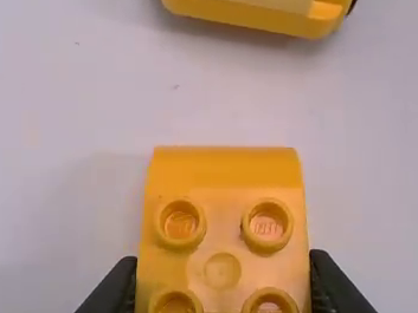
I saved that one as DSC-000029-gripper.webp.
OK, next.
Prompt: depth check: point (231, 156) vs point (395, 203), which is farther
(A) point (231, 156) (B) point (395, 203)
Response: (B)

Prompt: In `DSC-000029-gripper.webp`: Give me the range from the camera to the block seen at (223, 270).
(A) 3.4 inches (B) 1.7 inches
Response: (A)

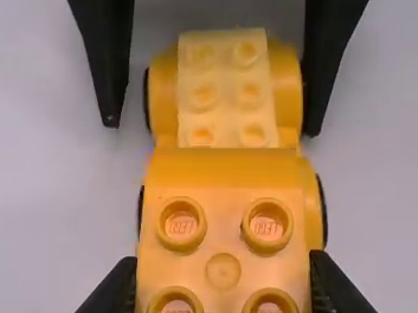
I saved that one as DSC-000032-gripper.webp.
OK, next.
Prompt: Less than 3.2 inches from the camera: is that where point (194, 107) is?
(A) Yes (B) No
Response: (B)

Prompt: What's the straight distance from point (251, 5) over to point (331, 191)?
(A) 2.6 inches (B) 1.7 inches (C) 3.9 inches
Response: (C)

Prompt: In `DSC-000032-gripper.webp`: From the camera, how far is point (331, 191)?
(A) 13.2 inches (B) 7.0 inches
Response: (B)

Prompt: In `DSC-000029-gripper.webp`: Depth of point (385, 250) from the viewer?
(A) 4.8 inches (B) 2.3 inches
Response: (A)

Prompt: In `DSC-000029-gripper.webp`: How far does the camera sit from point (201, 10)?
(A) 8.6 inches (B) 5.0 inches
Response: (B)

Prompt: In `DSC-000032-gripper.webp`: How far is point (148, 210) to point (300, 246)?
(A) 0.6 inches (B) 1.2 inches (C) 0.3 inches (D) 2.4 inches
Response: (B)

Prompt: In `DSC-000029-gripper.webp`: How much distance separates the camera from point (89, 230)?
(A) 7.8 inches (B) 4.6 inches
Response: (B)

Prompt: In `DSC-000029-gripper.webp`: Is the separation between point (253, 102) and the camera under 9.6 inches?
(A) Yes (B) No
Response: (A)

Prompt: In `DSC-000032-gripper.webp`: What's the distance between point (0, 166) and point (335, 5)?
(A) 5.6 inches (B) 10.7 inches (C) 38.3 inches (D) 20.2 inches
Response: (A)

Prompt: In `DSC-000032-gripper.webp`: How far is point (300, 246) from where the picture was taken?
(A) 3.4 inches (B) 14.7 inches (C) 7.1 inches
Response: (A)

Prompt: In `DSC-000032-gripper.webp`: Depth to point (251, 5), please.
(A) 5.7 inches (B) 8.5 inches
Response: (B)

